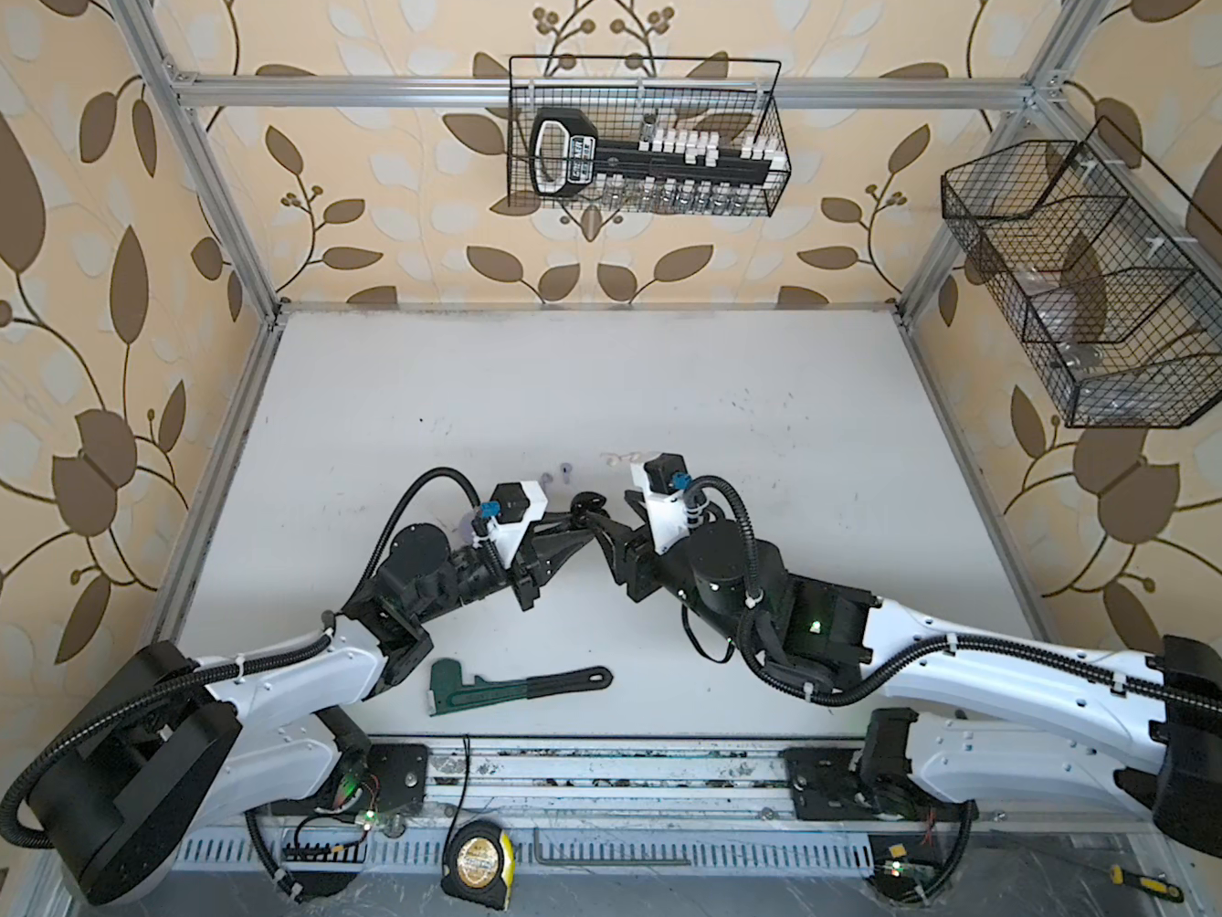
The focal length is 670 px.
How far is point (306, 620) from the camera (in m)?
0.607
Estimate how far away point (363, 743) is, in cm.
66.4
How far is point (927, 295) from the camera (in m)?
1.201
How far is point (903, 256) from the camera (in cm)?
117.3
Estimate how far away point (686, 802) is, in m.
0.740
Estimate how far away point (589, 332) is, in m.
1.242
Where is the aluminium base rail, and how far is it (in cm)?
(611, 808), 74.3 cm
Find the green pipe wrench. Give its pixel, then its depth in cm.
(446, 693), 80.1 cm
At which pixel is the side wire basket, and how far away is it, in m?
(1086, 268), 0.816 m
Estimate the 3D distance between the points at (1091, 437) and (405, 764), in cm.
94.2
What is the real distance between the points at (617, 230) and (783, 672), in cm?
76.3
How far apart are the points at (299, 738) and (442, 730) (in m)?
0.227
